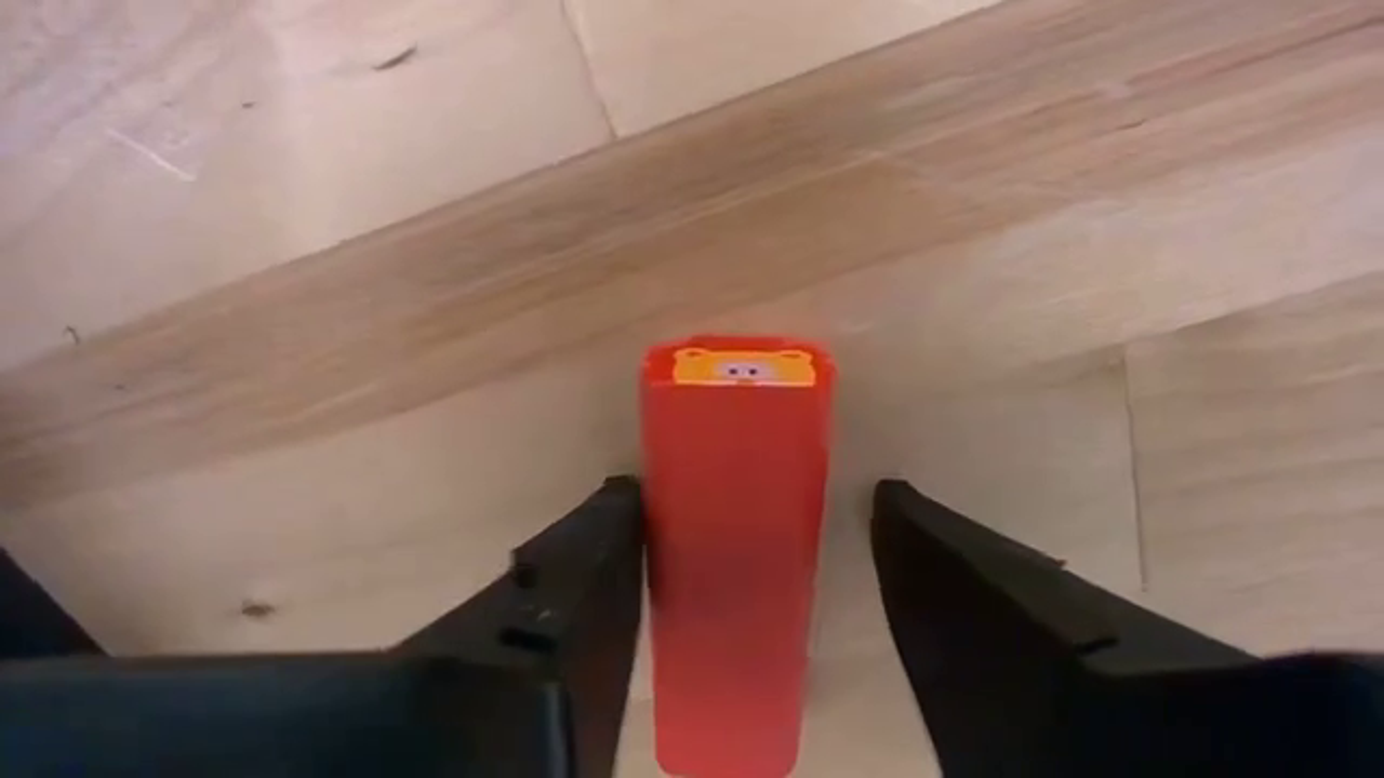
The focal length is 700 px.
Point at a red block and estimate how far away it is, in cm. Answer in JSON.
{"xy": [738, 390], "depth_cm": 8.3}
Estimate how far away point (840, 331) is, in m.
0.10
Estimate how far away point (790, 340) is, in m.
0.10
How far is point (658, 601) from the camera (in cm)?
9.9
